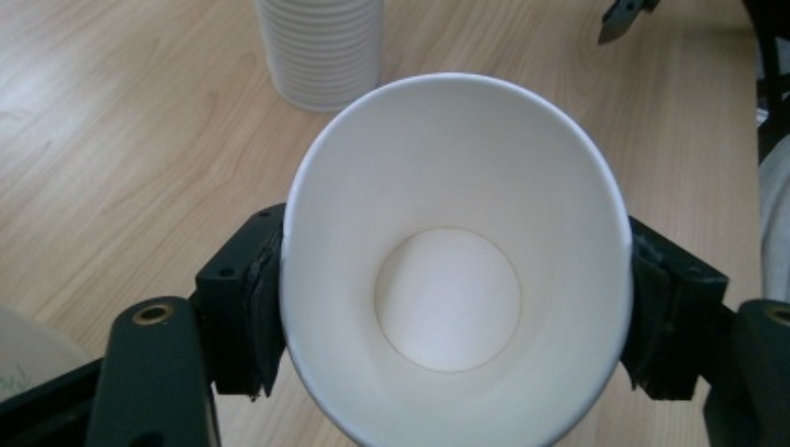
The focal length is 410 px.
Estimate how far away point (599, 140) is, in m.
0.27
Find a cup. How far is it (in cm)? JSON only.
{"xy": [319, 32], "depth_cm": 20.9}
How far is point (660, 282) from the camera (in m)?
0.07
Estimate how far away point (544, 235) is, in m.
0.10
